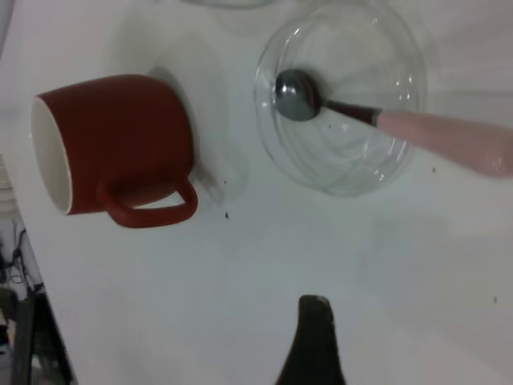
Question: Along the image's horizontal, which way should someone push the pink handle @ (478, 146) to move it toward the red cup @ (113, 138), right or left?
Answer: Left.

Question: If the robot grabbed the pink handle @ (478, 146) when it meant to grab the red cup @ (113, 138), did it err to the right or left?
Answer: Right.

Question: If a point cloud filter discards everything beyond a cutoff distance, which of the red cup @ (113, 138) or the pink handle @ (478, 146) could survive while the other is cut?
Answer: The pink handle.

Question: Does reaching the red cup @ (113, 138) with the camera take a longer move than reaching the pink handle @ (478, 146)?
Answer: Yes.

